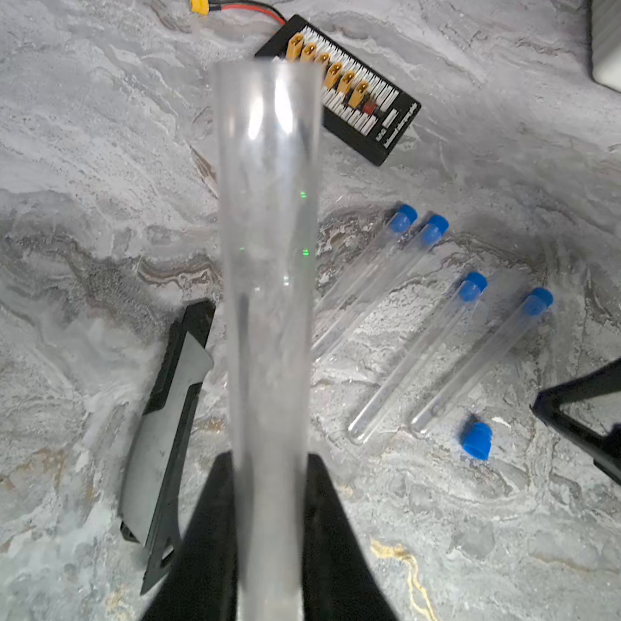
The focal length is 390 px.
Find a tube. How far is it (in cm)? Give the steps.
Position in the image: (496, 346)
Endpoints: (414, 434), (548, 291)
Size in the image = √((548 - 414)² + (434 - 291)²) = 196 px
Real size ≈ 15.6 cm
Depth = focal length · real size / size in the image = 390 · 15.6 / 196 = 31.0 cm
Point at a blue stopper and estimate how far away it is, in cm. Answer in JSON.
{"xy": [477, 441], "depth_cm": 27.2}
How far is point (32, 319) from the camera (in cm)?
25.9
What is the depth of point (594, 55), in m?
0.427
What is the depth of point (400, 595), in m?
0.241
